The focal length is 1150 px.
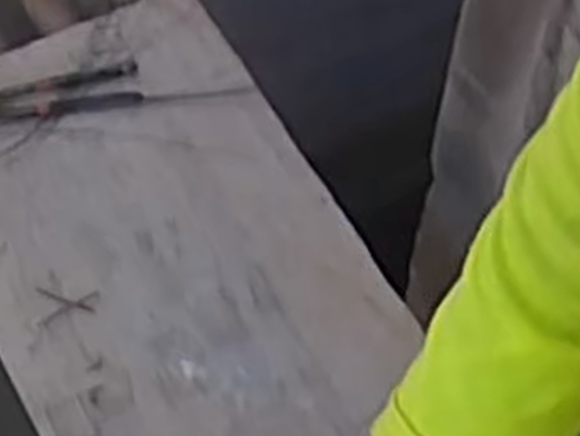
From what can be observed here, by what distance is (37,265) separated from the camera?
1.402m

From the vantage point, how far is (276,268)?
4.678 ft

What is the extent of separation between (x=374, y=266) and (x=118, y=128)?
0.379 meters

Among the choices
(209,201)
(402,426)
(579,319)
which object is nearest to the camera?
(579,319)

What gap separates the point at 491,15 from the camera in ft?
4.193

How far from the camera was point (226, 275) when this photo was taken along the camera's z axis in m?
1.414

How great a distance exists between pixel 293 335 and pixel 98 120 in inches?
15.31

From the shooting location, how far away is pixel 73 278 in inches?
54.93

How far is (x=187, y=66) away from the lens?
5.173 feet

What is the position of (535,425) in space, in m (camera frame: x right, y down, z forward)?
(0.086, 0.072, 0.402)

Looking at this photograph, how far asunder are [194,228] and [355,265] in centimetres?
20.7

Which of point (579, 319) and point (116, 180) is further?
point (116, 180)

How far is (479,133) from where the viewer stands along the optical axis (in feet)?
4.758

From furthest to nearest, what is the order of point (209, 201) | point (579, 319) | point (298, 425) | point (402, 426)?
point (209, 201), point (298, 425), point (402, 426), point (579, 319)

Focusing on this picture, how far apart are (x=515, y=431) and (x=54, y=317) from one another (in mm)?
1028

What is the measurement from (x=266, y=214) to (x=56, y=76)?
339 millimetres

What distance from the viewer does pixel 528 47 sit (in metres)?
1.271

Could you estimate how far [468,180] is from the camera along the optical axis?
151.7 centimetres

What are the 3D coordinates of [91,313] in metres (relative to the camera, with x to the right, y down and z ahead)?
(-0.237, 0.115, 1.369)

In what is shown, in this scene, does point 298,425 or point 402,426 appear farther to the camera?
point 298,425

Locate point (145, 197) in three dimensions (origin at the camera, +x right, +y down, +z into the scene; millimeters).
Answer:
(-183, -25, 1464)

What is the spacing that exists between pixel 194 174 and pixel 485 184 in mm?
373

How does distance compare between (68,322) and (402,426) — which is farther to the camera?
(68,322)
